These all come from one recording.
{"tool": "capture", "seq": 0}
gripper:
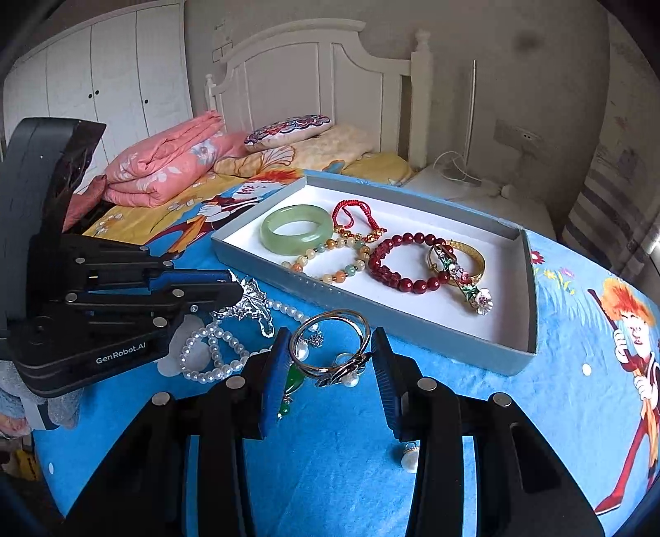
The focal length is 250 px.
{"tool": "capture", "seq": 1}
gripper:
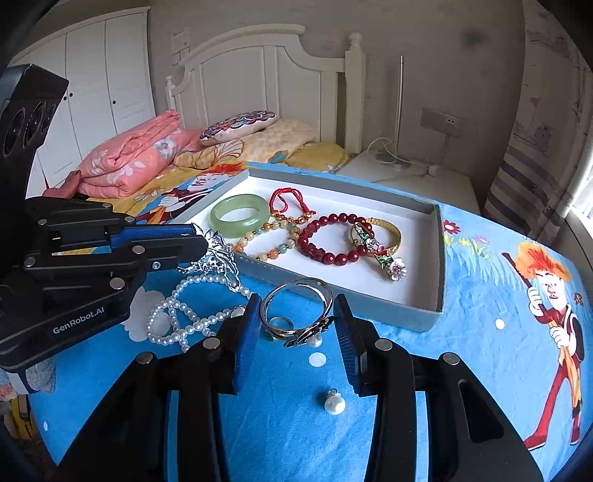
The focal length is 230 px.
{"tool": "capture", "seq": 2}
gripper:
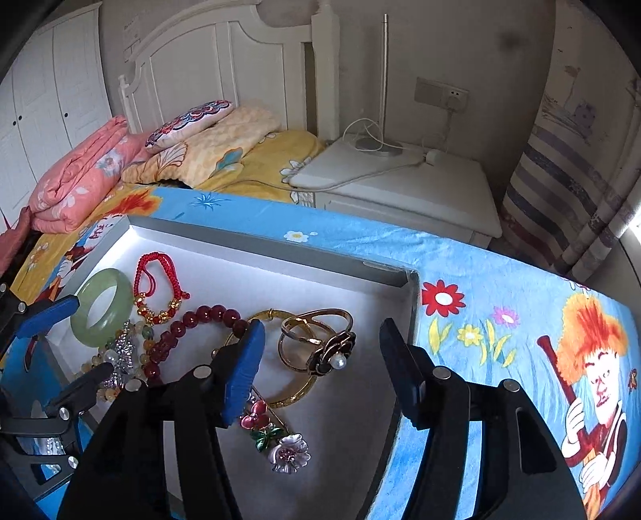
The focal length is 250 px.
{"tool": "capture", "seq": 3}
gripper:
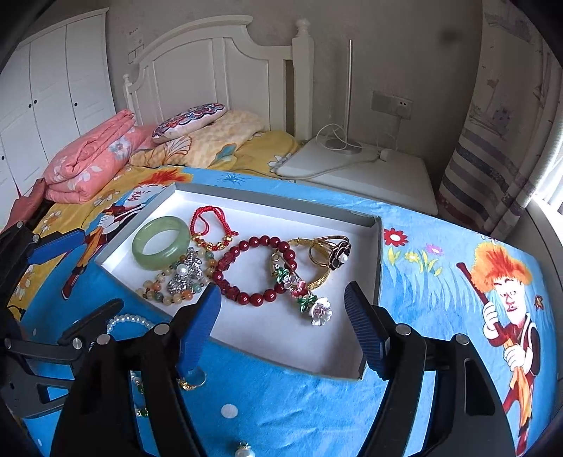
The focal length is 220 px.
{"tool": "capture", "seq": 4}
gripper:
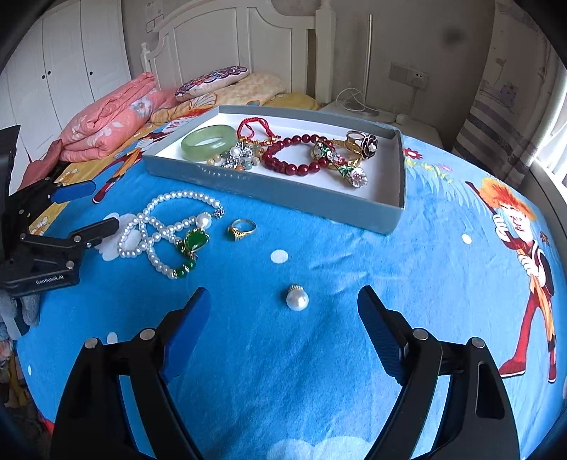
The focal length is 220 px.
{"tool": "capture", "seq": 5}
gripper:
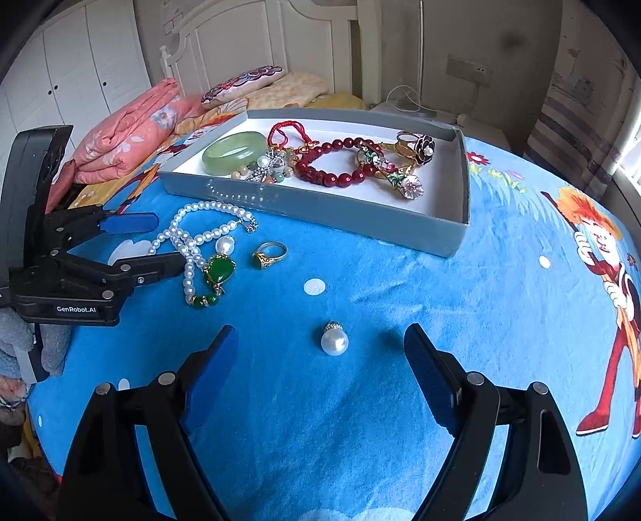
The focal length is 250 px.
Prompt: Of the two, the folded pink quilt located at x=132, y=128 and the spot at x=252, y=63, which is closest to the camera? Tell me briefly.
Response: I'd say the folded pink quilt located at x=132, y=128.

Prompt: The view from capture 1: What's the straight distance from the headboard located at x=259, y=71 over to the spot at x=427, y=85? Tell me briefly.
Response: The distance is about 824 millimeters.

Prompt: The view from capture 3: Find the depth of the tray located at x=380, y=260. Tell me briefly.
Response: Roughly 176 millimeters from the viewpoint.

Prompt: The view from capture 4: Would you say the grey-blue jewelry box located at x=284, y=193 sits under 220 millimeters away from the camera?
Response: yes

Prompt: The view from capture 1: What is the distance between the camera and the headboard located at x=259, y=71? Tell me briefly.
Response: 933 millimeters from the camera.

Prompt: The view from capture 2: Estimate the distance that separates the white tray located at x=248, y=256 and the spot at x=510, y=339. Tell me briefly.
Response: 204 millimeters or so.

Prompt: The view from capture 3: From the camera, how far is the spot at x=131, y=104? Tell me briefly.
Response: I'd estimate 1225 millimeters.

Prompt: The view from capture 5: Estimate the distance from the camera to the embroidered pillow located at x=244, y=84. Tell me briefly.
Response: Roughly 706 millimeters.

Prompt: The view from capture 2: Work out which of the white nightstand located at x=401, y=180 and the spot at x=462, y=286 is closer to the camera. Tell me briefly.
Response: Going with the spot at x=462, y=286.

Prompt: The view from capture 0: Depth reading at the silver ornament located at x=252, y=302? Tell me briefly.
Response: Roughly 173 millimeters.

